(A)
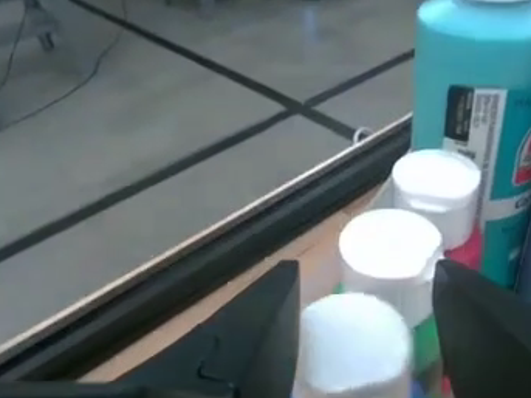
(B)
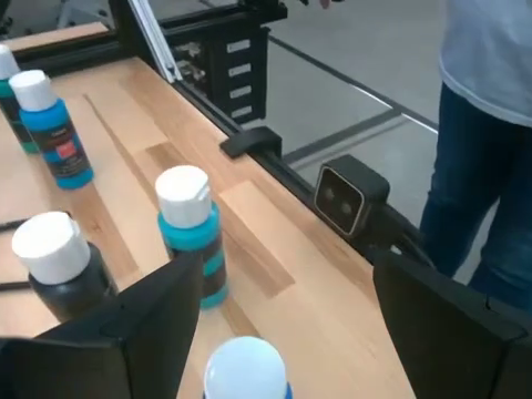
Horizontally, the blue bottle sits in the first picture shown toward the right.
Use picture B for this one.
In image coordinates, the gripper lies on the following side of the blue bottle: right.
